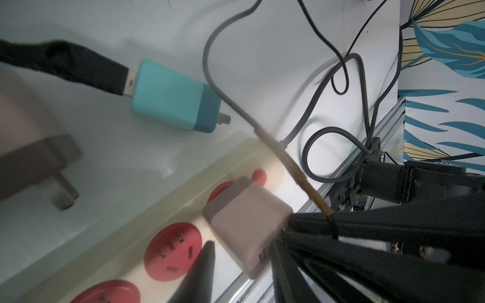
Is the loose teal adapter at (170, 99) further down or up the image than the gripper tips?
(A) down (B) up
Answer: B
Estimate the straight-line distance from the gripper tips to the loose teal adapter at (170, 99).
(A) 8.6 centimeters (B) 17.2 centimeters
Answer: A
